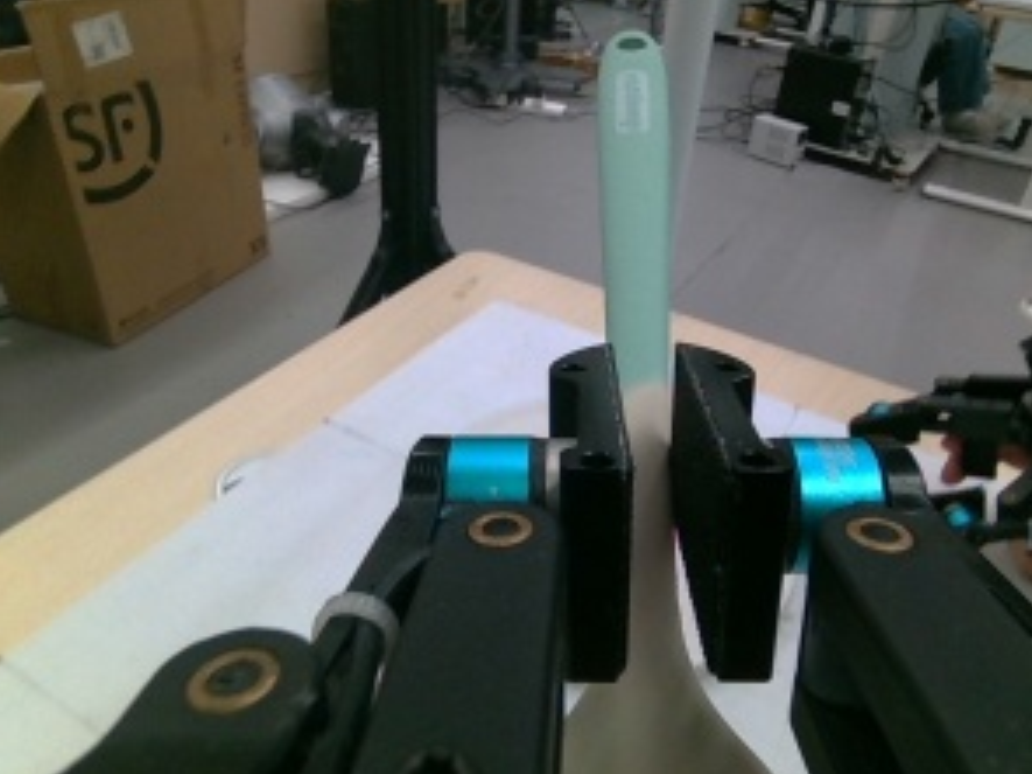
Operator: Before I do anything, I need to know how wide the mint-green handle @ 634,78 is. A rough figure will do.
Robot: About 11mm.
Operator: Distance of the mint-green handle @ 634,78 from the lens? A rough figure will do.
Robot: About 129mm.
